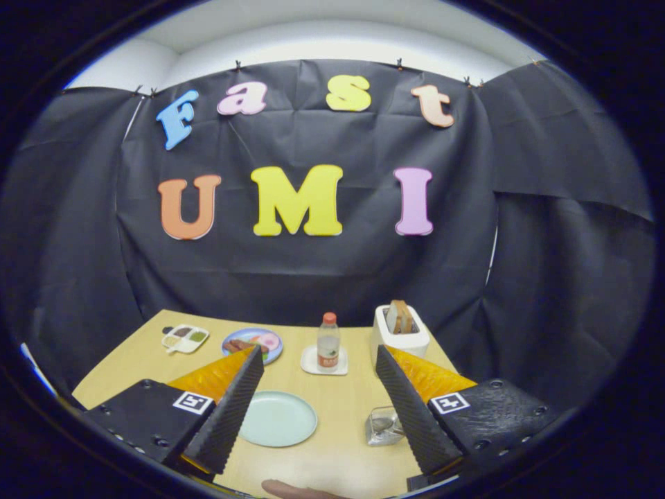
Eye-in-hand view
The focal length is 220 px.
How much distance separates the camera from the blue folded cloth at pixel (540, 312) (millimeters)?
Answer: Not found.
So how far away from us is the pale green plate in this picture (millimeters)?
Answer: Approx. 359 mm.
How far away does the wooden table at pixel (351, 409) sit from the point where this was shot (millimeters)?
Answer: Approx. 413 mm.
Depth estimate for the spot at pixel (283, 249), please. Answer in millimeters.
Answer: Approx. 862 mm.
